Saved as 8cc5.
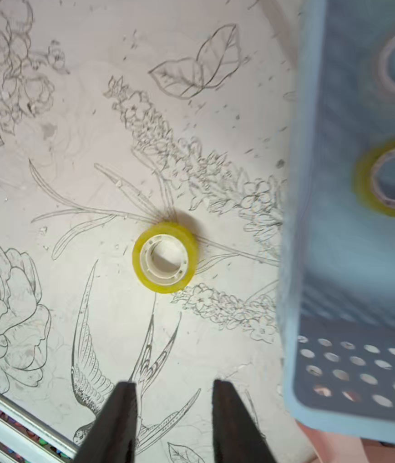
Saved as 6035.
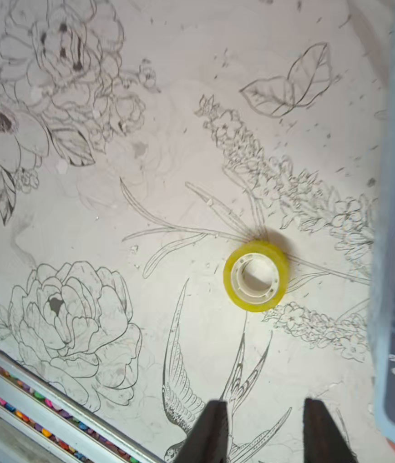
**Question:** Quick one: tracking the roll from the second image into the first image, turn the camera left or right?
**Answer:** Left.

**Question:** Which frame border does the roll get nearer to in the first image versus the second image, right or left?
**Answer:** Left.

